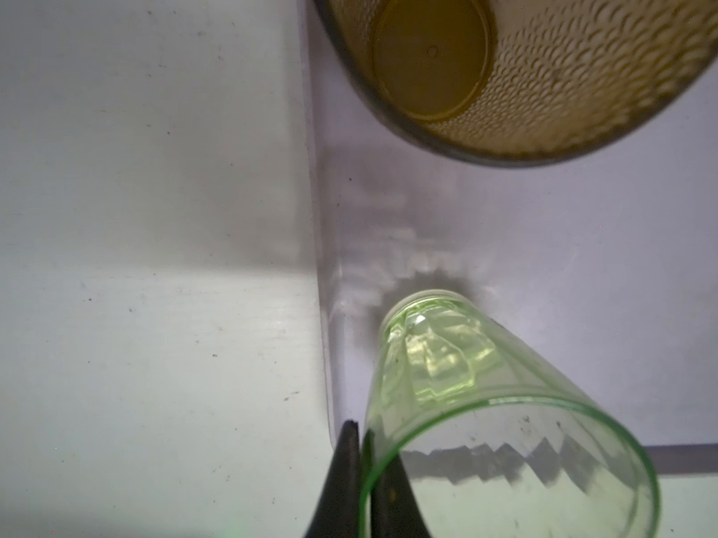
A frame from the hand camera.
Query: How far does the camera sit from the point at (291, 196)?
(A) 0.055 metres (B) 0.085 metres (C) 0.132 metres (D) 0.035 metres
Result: (C)
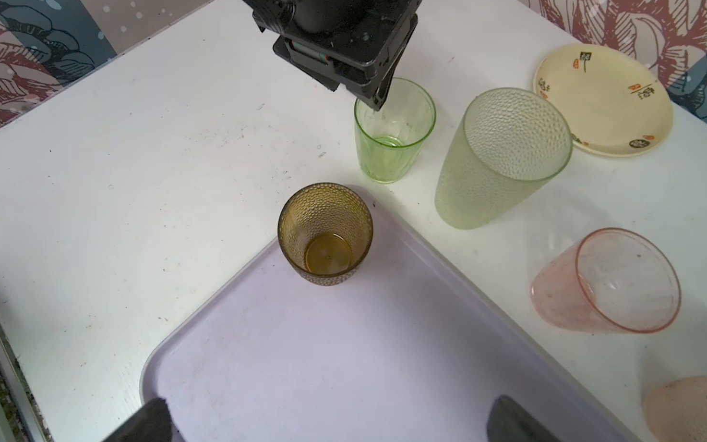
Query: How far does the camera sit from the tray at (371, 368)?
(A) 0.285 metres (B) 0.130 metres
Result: (A)
